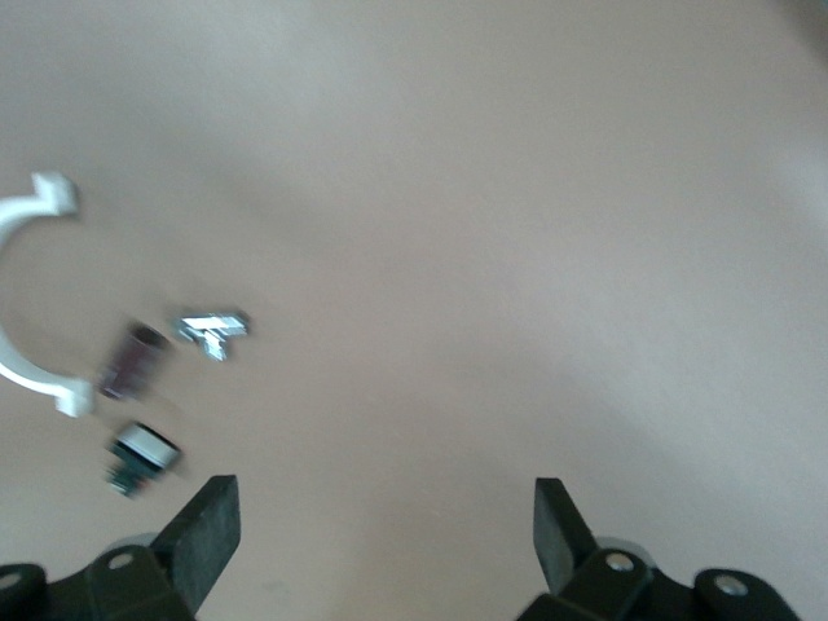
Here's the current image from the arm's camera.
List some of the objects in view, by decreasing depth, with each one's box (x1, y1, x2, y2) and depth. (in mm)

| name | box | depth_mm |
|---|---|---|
| shiny metal T-shaped fitting | [173, 312, 250, 361] | 417 |
| white curved plastic handle | [0, 172, 93, 418] | 396 |

